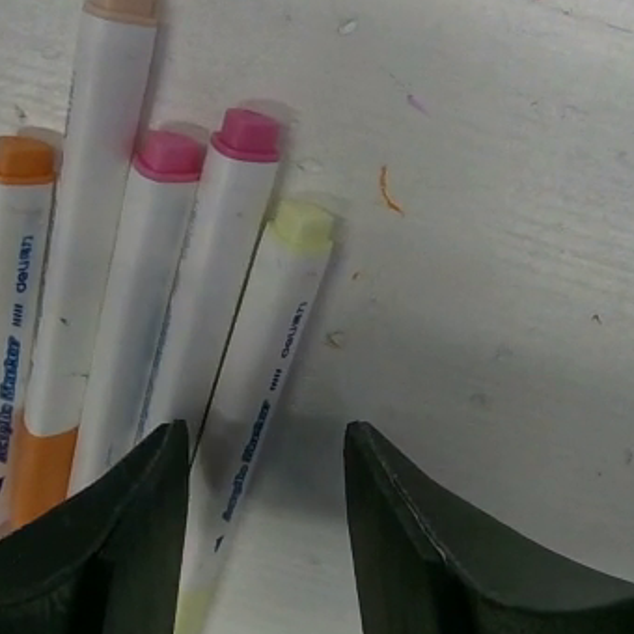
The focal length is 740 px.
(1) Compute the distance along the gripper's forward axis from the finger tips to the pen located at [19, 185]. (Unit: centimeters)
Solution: 2.6
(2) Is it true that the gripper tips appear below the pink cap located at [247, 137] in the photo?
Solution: yes
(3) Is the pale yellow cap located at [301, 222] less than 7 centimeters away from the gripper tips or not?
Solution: yes
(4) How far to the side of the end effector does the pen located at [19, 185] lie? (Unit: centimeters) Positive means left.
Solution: +4.6
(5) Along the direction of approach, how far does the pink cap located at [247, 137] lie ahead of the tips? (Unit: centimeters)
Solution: 2.9
